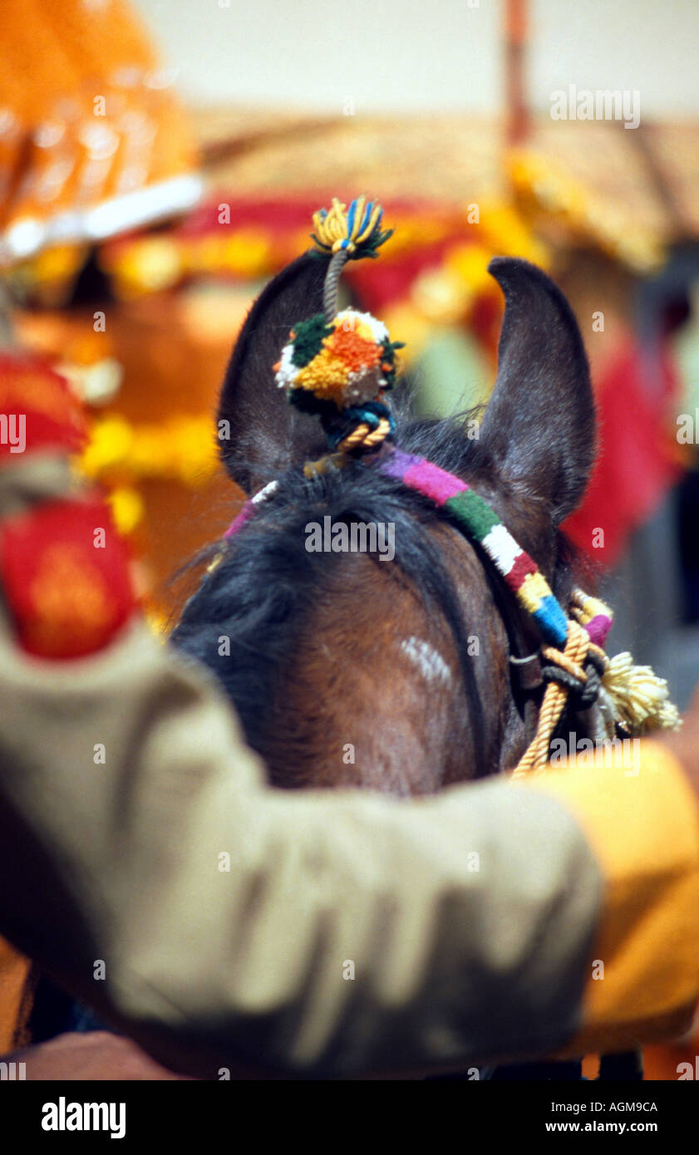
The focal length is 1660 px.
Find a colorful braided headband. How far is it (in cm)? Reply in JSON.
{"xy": [361, 429], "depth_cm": 106.7}
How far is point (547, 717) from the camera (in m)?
1.022
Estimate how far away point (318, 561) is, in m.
0.985
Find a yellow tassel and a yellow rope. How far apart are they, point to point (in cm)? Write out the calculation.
Yellow tassel: at (639, 696), depth ≈ 109.3 cm
Yellow rope: at (554, 699), depth ≈ 102.9 cm
Gap across the image ≈ 6.3 cm
Depth gap = 109.3 - 102.9 = 6.4 cm
Distance = √(gap across the image² + depth gap²) = √(6.3² + 6.4²) = 9.0 cm
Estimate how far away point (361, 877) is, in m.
0.731
